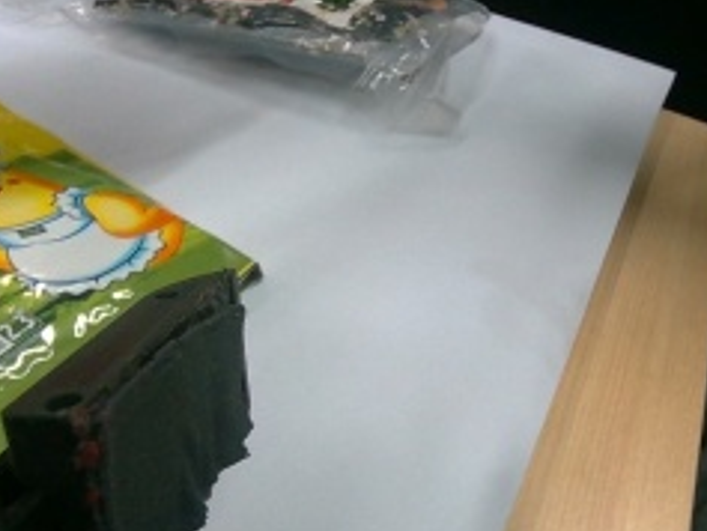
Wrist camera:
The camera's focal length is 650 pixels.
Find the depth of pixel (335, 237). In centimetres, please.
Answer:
From where the picture was taken, pixel (335, 237) is about 26.6 cm away.
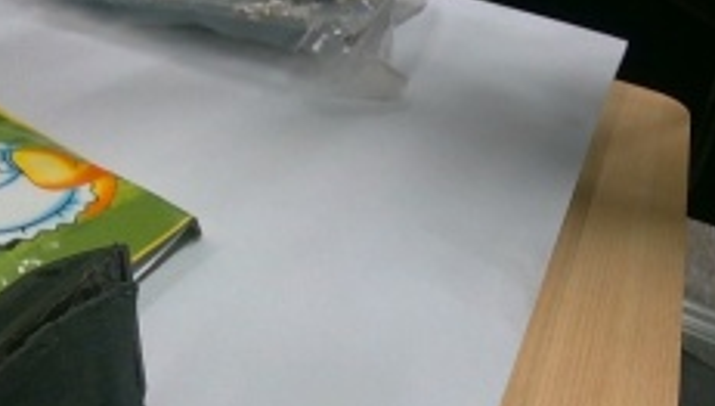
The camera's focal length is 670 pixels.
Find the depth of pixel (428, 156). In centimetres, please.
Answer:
From where the picture was taken, pixel (428, 156) is about 29.9 cm away.
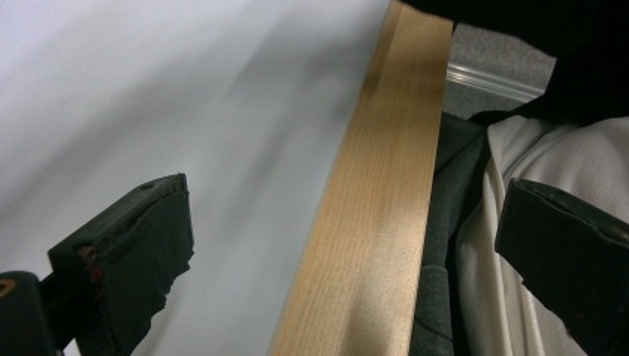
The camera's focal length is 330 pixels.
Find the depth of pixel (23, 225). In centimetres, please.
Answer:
From where the picture was taken, pixel (23, 225) is about 14.6 cm away.
